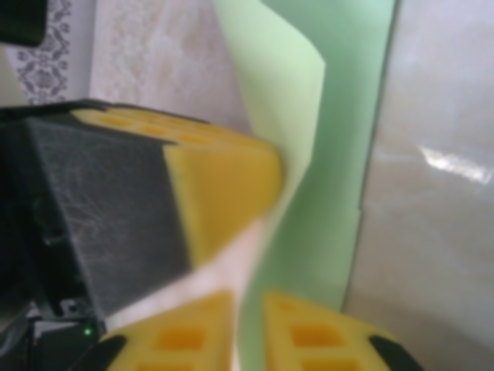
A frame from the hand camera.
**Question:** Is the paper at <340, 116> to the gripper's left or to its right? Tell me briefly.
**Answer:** Hmm, right.

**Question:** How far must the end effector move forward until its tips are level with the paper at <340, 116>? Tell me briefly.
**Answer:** The paper at <340, 116> is 2.5 centimeters ahead.

